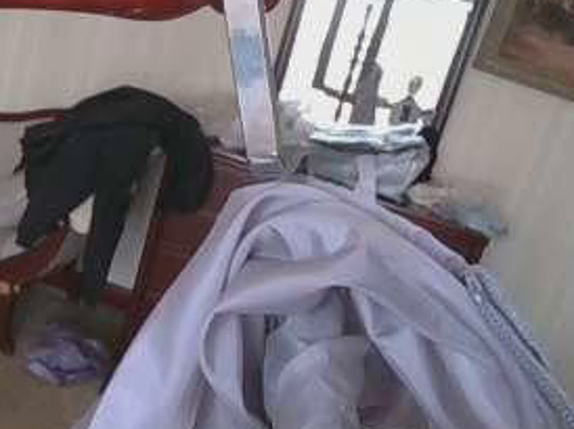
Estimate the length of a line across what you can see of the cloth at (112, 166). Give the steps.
Physical size ~ 69.2 cm
Endpoints: (27, 245), (177, 108)
Size in pixels = sqrt((177 - 27)**2 + (245 - 108)**2) = 203 px
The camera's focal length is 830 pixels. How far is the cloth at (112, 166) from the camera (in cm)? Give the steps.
Distance from the camera = focal length * physical size / size in pixels = 830 * 69.2 / 203 = 282.9 cm
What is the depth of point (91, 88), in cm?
342.7
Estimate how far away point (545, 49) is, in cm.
316.3
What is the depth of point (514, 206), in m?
3.345
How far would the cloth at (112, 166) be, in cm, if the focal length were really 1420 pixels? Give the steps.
Distance from the camera = focal length * physical size / size in pixels = 1420 * 69.2 / 203 = 484.1 cm
